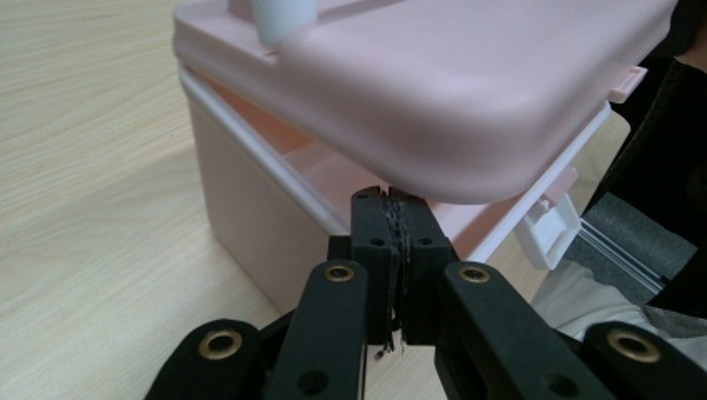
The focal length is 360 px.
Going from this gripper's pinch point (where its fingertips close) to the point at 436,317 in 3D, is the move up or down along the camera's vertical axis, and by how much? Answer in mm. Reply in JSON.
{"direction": "down", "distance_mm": 19}

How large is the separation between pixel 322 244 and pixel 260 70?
0.06m

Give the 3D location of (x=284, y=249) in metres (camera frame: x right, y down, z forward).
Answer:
(-0.032, 0.024, 0.171)

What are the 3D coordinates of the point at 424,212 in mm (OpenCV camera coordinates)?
(19, 3, 93)

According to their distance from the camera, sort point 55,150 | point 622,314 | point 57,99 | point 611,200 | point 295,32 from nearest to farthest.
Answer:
point 295,32, point 55,150, point 57,99, point 622,314, point 611,200

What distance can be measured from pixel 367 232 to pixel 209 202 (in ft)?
0.54

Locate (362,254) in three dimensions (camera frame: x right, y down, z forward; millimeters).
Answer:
(2, 12, 78)

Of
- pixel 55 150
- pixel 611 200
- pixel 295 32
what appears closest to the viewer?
pixel 295 32

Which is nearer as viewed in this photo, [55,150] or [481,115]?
[481,115]

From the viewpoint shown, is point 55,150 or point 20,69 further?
point 20,69

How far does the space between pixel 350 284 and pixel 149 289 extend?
0.664 feet

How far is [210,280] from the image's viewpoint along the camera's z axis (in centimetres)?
23.5

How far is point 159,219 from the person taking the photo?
0.827ft

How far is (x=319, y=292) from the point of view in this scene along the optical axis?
6.7 cm

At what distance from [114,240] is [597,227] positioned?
1469mm

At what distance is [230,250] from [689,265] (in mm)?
503

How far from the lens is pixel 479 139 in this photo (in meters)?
0.08

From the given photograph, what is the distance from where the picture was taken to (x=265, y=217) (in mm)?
168

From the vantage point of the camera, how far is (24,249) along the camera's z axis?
0.719ft

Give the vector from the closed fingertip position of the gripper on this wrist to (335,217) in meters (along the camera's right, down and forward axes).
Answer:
(-0.015, -0.001, -0.007)

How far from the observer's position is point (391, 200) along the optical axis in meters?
0.10

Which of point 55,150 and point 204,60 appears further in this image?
point 55,150

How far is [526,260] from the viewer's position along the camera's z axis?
302 millimetres

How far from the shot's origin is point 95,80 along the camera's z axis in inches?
12.43

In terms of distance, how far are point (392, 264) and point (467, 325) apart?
0.02 m

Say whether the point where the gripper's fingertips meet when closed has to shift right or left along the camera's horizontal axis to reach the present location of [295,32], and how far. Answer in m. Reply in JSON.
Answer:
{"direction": "left", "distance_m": 0.027}

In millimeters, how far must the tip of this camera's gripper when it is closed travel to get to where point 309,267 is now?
61
